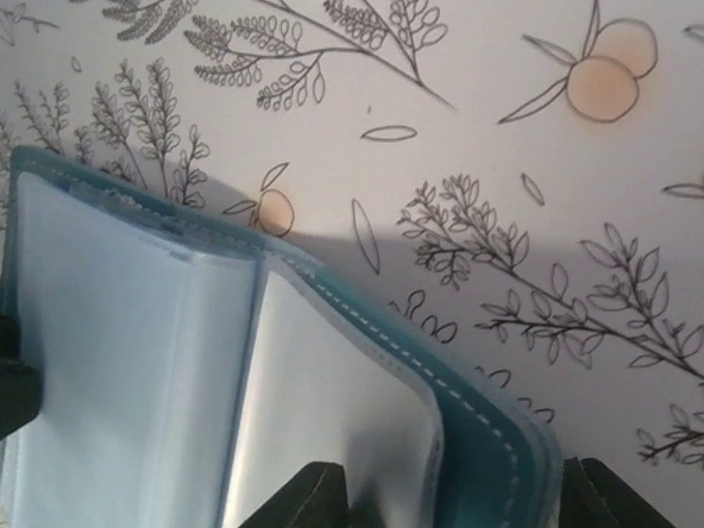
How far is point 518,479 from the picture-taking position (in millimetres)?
87

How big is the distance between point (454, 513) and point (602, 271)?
0.045 m

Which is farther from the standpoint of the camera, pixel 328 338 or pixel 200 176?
pixel 200 176

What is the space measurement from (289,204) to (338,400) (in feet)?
0.128

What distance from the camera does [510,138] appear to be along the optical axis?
0.305 ft

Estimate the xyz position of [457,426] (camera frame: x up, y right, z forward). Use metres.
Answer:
(-0.026, 0.017, 0.093)

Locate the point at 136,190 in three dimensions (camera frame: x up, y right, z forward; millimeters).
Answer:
(16, -46, 140)

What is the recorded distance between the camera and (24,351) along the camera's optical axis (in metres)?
0.160

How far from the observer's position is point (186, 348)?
0.120 meters

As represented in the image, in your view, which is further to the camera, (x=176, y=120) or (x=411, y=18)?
(x=176, y=120)

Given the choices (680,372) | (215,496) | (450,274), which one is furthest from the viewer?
(215,496)

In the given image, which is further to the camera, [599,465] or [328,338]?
[328,338]

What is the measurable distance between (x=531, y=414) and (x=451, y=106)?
5.2 cm

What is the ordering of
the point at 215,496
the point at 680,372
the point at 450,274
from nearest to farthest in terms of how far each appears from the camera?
1. the point at 680,372
2. the point at 450,274
3. the point at 215,496

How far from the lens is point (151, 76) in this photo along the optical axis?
13.9 cm

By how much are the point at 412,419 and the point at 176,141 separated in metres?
0.080

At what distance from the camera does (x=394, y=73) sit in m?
0.104

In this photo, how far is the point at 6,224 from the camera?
17.7 cm

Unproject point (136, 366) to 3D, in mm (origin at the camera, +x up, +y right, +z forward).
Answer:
(-21, -42, 128)

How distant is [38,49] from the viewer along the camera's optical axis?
0.161 meters

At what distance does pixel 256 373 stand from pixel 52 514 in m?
0.076

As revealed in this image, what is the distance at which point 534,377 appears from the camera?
0.309 ft

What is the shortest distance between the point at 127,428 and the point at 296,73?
0.260ft
